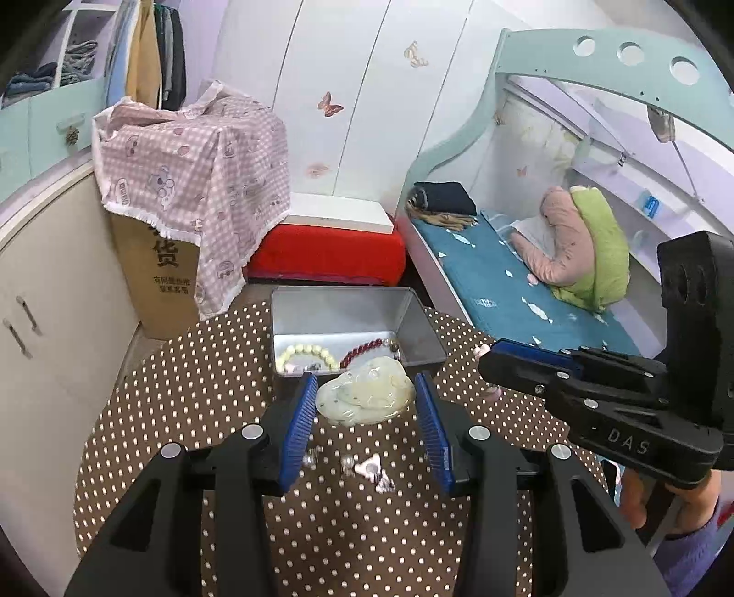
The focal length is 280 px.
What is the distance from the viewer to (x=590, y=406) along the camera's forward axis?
0.274 ft

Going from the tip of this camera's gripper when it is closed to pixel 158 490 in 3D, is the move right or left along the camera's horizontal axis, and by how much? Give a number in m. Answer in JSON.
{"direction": "left", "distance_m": 0.055}

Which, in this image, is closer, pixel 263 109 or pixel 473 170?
pixel 263 109

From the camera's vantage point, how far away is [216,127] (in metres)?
0.538

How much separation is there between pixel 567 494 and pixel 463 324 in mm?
343

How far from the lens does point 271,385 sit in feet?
0.812

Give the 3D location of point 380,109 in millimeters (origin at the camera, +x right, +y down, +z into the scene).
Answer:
(65, -998, 1173)

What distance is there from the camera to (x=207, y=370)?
238mm

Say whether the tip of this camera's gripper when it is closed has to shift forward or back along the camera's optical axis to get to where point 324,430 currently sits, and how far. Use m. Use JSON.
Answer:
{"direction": "forward", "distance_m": 0.098}

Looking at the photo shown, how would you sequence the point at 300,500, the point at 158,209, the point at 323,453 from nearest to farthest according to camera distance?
the point at 300,500 → the point at 323,453 → the point at 158,209

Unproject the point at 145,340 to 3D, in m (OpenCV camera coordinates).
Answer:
(-0.960, 0.140, 0.945)

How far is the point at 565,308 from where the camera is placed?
112.4cm

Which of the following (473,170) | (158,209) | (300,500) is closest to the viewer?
(300,500)

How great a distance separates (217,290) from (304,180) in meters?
0.926

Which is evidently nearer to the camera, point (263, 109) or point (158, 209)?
point (158, 209)

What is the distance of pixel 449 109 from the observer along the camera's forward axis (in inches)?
47.12

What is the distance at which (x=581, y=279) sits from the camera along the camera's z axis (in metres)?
1.085

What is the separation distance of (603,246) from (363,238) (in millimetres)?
1192

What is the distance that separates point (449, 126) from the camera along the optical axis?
49.91 inches

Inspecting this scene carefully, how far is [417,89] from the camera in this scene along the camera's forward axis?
3.642 ft

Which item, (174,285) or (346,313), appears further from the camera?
(174,285)

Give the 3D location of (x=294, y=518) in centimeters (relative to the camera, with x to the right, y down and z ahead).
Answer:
(-5.5, 15.7, 16.5)

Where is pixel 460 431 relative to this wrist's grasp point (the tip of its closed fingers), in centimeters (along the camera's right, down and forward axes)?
(2.9, 0.4, -5.1)

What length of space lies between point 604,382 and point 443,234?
1261 mm

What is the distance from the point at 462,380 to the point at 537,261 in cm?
125.3

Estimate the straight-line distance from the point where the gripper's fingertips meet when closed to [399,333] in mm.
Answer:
193

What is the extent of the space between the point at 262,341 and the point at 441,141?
1.500m
